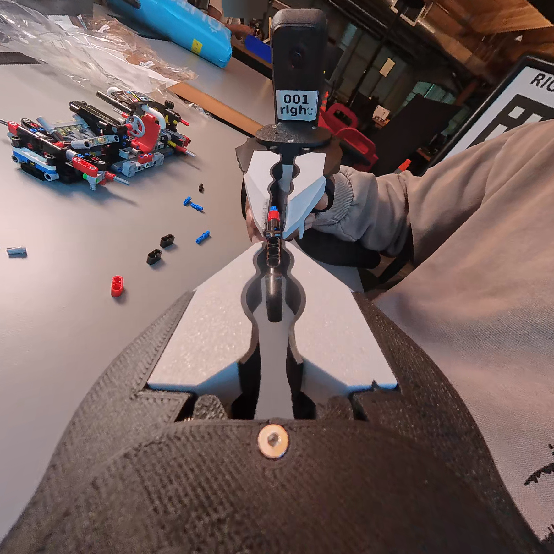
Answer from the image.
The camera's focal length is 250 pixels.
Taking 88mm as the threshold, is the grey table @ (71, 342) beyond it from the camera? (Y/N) Y.
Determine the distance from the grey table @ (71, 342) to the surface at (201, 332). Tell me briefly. The straight-line distance between the grey table @ (71, 342) and the surface at (201, 332) is 139mm.
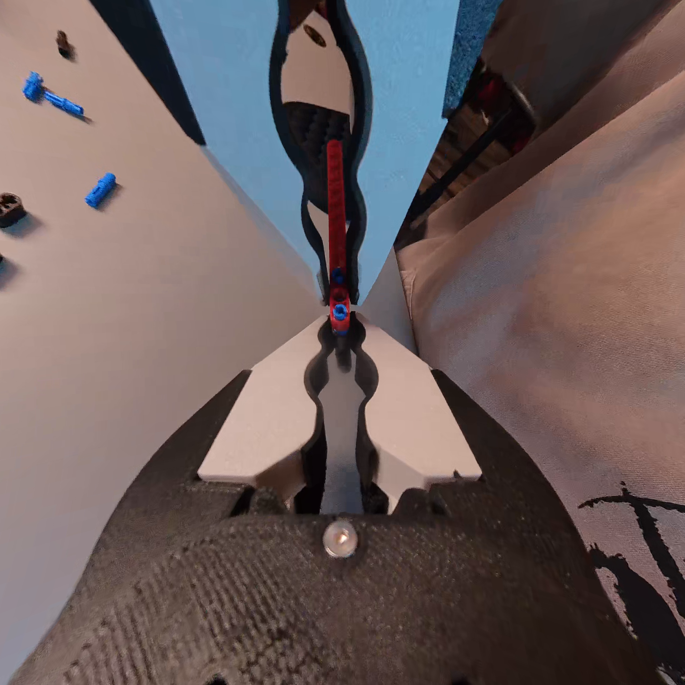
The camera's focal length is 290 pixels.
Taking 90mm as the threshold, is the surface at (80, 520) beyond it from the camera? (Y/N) Y.
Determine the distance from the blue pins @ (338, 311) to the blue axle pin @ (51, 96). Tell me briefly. The straight-line distance between the blue pins @ (338, 311) and the blue axle pin @ (51, 96) is 208mm.
